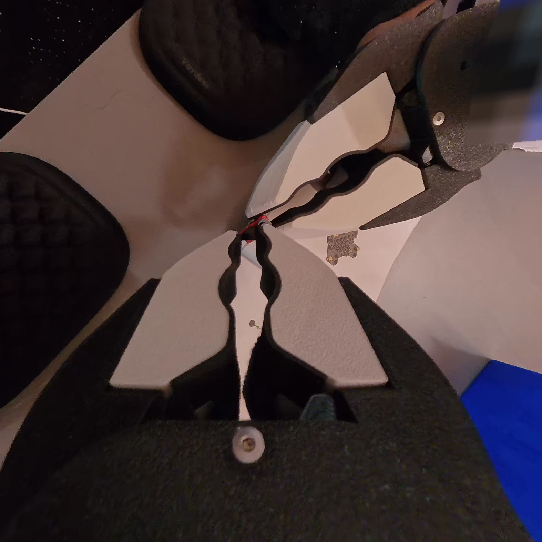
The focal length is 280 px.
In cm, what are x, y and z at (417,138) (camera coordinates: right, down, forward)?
(7.8, -7.2, 15.2)

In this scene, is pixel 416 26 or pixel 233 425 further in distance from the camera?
pixel 416 26

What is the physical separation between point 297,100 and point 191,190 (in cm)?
10.9

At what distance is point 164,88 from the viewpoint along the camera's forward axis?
0.20 metres

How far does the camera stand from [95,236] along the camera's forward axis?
183 mm

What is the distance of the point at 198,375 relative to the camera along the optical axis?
0.07 m

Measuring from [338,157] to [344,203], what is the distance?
2.4 centimetres

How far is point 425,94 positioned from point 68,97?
227 millimetres

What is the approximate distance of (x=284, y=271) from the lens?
9.8 centimetres

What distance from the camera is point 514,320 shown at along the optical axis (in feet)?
1.00

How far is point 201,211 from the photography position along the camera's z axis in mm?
216

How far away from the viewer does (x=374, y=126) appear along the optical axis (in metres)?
0.14

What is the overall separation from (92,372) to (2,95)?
0.23 m

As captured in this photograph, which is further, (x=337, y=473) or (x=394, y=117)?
(x=394, y=117)

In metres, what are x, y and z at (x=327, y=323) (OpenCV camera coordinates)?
(0.015, 0.014, 0.080)

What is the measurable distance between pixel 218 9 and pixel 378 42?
0.443ft

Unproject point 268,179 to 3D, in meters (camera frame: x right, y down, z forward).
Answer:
(-0.002, -0.048, 0.141)

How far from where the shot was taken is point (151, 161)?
202mm

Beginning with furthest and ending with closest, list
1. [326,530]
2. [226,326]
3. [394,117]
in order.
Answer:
1. [394,117]
2. [226,326]
3. [326,530]

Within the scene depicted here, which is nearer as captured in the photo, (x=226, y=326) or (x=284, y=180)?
(x=226, y=326)

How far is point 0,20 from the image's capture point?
0.511ft

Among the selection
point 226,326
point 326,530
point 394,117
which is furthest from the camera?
point 394,117

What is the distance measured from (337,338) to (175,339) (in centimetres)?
4.3
